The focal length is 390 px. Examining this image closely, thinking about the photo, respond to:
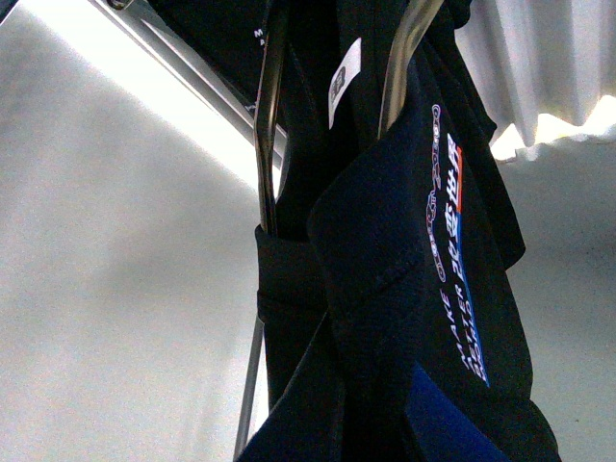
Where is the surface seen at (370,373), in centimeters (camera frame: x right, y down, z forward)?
(1.0, 2.3, 6.4)

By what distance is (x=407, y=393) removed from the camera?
63 millimetres

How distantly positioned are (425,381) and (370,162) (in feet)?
0.130

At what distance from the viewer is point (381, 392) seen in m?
0.063

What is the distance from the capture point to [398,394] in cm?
6.3

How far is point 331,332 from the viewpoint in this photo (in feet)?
0.239

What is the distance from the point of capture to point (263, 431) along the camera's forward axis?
0.057 meters

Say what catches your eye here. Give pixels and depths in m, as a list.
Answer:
- shirt (385, 288): 0.064 m

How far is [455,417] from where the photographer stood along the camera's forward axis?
61 mm

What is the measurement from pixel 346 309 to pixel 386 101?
0.047 metres

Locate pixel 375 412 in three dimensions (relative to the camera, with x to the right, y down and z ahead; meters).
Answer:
(0.011, 0.029, 0.063)

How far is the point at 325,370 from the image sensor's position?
6.6 centimetres

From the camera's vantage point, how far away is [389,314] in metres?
0.064
